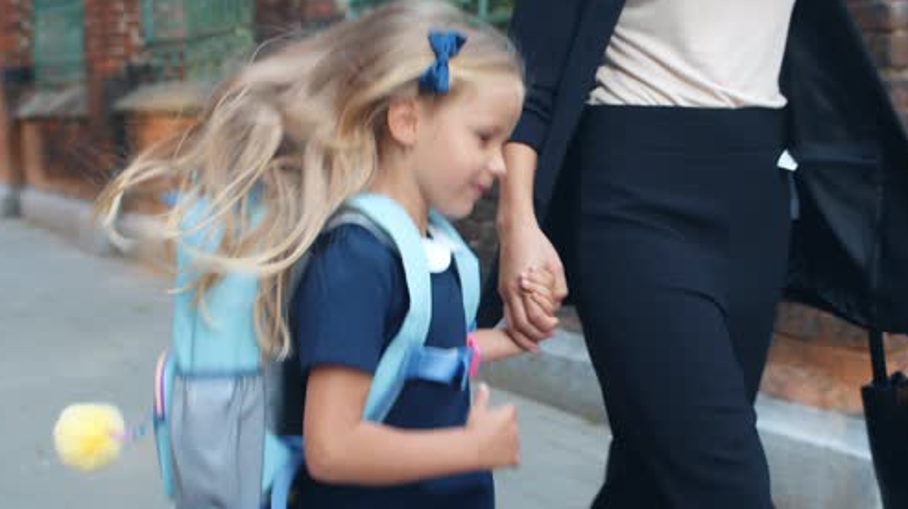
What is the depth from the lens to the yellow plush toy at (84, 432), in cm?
176.7
